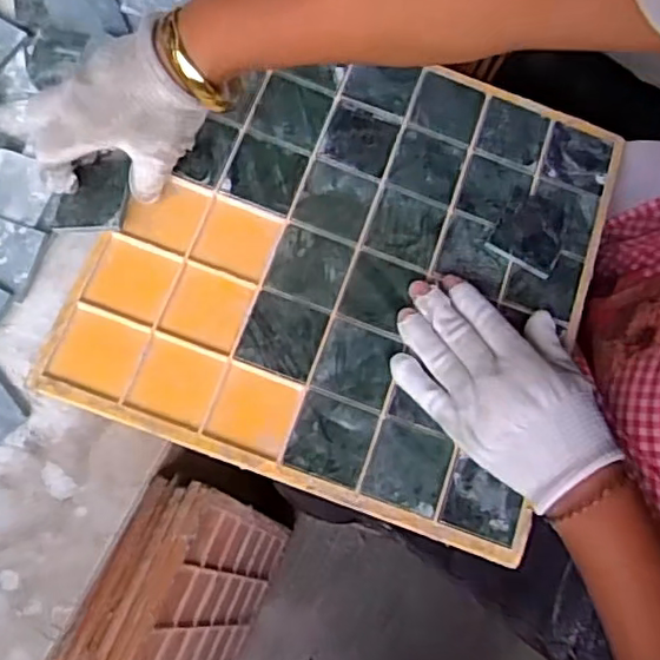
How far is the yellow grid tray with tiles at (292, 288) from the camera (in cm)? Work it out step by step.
Edges: (48, 339), (531, 523)
Physical size ≈ 34.9 cm
Apparent size = √((531 − 48)² + (523 − 339)²) = 517 px
Focal length ≈ 700 px
Distance from the camera = focal length × physical size / apparent size = 700 × 34.9 / 517 = 47.3 cm
